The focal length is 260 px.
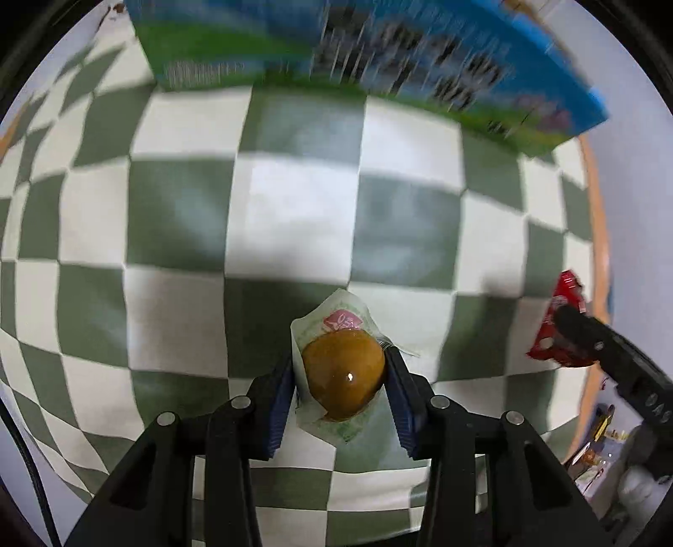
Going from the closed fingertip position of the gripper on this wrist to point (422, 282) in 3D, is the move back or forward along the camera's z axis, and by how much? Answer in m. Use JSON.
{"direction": "forward", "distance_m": 0.037}

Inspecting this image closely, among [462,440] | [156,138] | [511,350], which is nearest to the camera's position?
[462,440]

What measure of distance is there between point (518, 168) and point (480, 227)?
8.6 cm

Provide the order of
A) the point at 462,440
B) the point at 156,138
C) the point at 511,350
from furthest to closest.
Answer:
the point at 511,350 > the point at 156,138 > the point at 462,440

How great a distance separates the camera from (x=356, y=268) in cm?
16.0

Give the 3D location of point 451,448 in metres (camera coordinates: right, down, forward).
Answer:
(0.028, 0.041, 0.050)

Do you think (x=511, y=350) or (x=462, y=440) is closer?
(x=462, y=440)

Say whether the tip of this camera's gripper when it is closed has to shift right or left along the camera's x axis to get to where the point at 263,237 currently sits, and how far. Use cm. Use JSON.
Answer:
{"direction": "left", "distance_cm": 4.3}

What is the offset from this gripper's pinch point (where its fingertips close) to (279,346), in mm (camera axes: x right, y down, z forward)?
(-35, 4, 24)

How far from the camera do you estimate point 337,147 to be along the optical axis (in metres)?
0.148

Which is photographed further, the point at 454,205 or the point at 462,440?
the point at 454,205

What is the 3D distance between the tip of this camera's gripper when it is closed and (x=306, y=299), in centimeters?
4.0

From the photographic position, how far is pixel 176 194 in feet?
0.431

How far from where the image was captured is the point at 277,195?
0.478 ft

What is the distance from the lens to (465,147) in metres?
0.165

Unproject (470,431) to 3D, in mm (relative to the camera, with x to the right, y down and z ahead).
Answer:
(36, 39, 54)

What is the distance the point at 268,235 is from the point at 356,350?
9.1cm

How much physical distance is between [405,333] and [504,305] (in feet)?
0.311

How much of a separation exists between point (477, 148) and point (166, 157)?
0.229 metres

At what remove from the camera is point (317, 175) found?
0.148 metres

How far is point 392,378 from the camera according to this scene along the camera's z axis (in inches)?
3.63

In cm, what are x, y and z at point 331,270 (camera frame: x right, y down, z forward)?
(-0.4, -0.8, 15.7)

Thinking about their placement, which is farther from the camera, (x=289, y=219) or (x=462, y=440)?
(x=289, y=219)

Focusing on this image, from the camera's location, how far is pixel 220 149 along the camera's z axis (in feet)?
0.438

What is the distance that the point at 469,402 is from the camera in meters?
0.179

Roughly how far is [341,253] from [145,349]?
0.152 m

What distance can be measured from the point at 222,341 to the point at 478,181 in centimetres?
21.7
